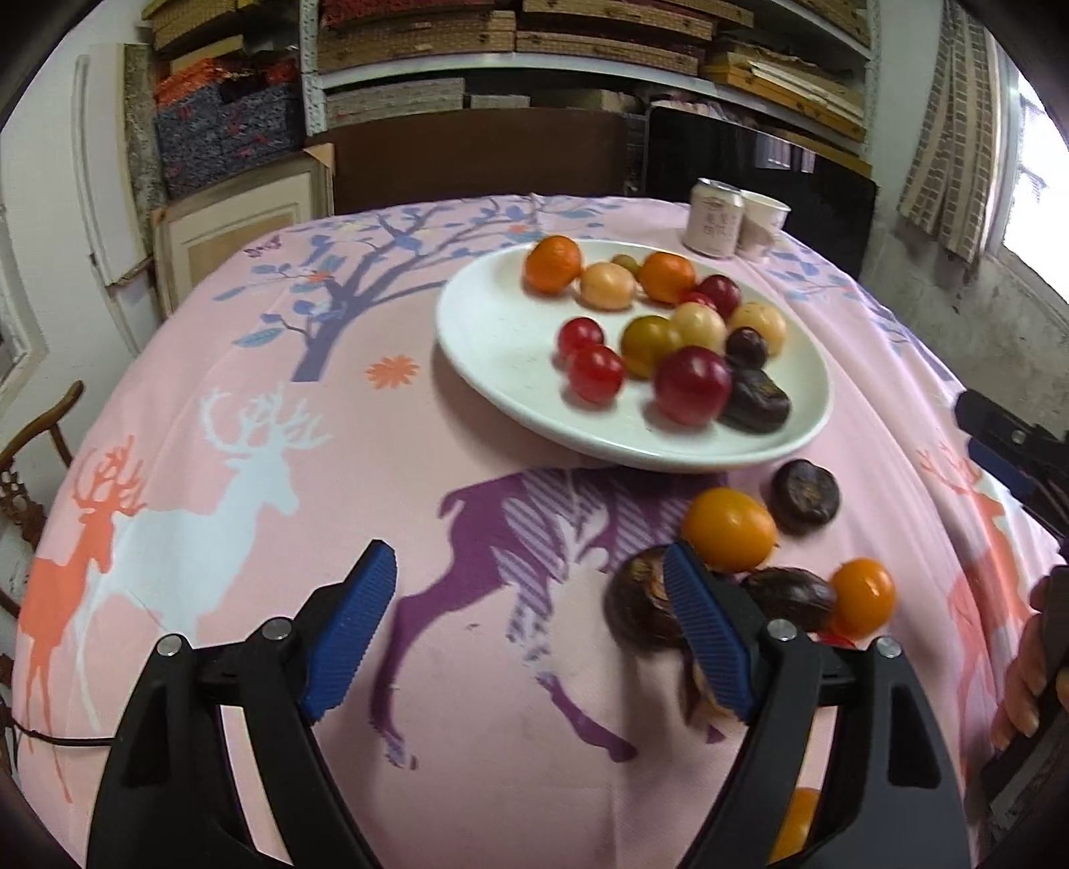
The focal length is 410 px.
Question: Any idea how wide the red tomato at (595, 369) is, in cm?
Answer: 2.8 centimeters

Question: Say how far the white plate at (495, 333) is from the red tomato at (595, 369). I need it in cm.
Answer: 8.7 centimeters

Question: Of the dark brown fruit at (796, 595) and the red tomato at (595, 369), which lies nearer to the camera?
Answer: the dark brown fruit

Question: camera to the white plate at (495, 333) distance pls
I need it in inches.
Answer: 10.1 inches

